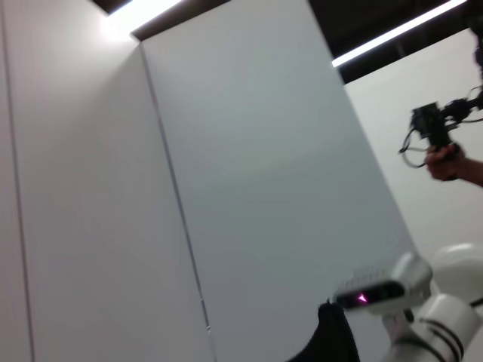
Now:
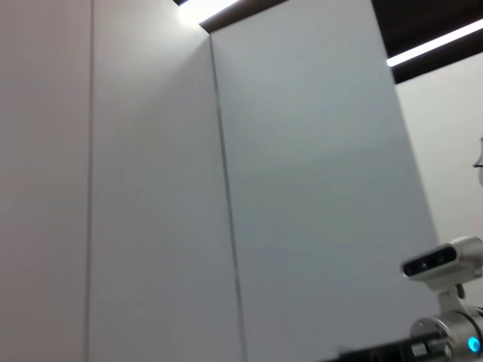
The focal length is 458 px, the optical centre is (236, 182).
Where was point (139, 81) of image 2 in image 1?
[68, 94]
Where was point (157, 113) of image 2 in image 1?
[91, 129]
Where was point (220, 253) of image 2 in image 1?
[178, 279]
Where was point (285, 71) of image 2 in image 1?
[228, 76]
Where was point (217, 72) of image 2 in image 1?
[153, 81]
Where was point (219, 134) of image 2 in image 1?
[162, 149]
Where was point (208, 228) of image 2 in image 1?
[162, 254]
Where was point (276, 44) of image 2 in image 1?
[215, 49]
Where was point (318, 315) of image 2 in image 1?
[291, 335]
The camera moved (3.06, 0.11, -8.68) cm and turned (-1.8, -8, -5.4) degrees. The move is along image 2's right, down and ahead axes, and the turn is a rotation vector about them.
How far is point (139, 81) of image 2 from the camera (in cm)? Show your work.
Same point in image 1: (68, 94)
Lens distortion: small
With the camera's turn undone = (68, 94) rotated by (1.8, 8, 5.4) degrees = (146, 71)
Disparity in y = 71 - 81 = -10 px
Pixels from centre = 71 - 182 = -111 px
Depth = (focal length × move down - pixels from centre × move ahead) / disparity = (458 × 0.11 - (-111) × (-8.68)) / (-10) = (50.38 - 963.48) / (-10) = -913.1 / (-10) = 91.3 cm
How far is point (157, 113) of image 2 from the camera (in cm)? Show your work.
Same point in image 1: (91, 129)
Lens distortion: small
With the camera's turn undone = (91, 129) rotated by (1.8, 8, 5.4) degrees = (164, 106)
Disparity in x = 164 - 157 = 7 px, too small to triangulate
Estimated depth ≈ 93.5 cm
